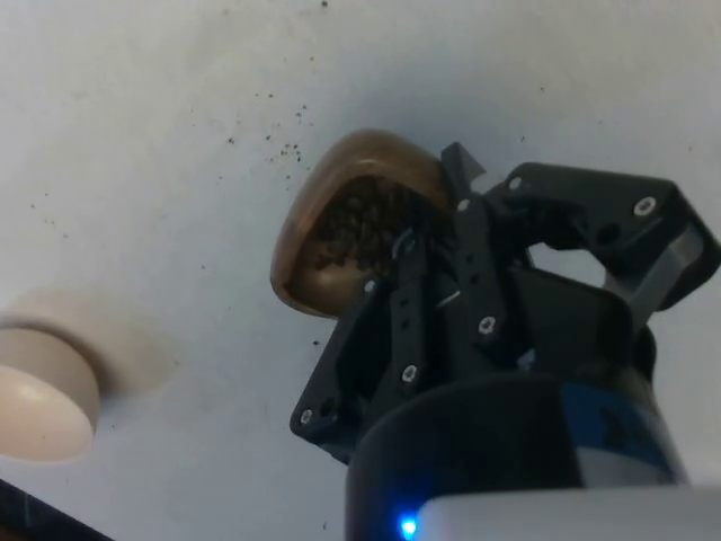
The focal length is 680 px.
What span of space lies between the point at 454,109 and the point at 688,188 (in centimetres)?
13.1

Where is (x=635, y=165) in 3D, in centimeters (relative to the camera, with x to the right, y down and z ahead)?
(14.0, -6.0, 35.4)

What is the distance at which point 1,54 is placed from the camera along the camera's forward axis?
349 mm

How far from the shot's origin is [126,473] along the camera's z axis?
2.055 ft

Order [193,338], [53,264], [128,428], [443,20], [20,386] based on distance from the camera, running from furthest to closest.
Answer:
[128,428]
[20,386]
[193,338]
[53,264]
[443,20]

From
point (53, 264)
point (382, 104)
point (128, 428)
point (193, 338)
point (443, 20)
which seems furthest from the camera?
point (128, 428)

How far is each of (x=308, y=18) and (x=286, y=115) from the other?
5.3cm

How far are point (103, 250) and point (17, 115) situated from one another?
0.097 m

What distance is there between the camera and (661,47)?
31.2 centimetres

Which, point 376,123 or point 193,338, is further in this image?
point 193,338

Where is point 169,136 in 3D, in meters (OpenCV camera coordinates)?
(-0.104, -0.079, 0.373)

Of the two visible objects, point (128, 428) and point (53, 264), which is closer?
point (53, 264)

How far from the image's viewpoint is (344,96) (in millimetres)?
345

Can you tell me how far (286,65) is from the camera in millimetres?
337

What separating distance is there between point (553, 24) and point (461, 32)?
0.134 feet

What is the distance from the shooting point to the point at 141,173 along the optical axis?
1.284 feet

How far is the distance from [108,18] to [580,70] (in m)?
0.225

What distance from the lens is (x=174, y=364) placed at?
51.0 cm

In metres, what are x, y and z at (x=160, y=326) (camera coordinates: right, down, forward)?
(-0.141, 0.031, 0.481)

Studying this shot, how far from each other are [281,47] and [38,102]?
138 millimetres

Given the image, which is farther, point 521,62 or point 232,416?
point 232,416

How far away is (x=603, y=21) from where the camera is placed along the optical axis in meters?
0.307

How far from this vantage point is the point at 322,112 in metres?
0.353
